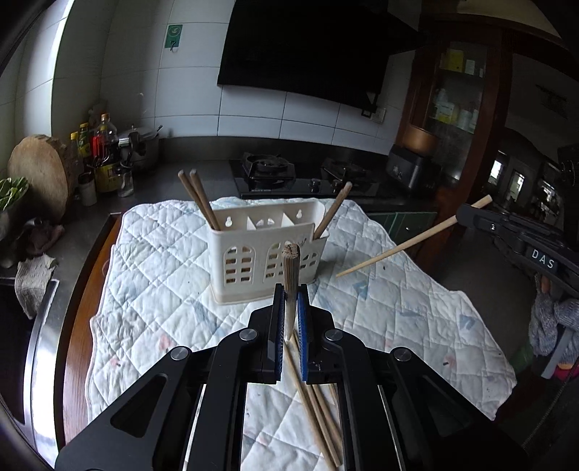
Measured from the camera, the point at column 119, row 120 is 729 millimeters away.
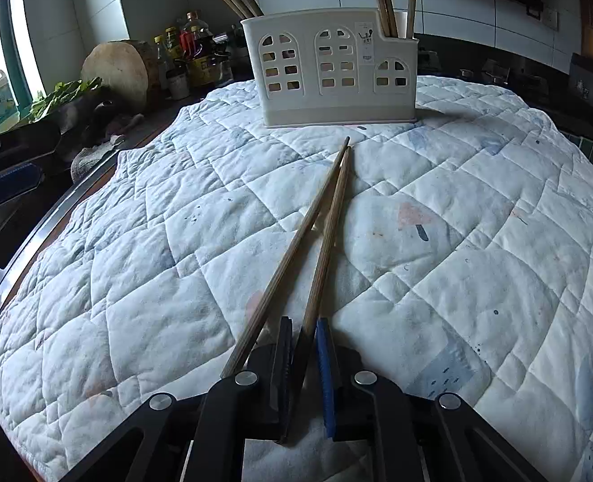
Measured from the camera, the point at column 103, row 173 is 411 millimeters away.
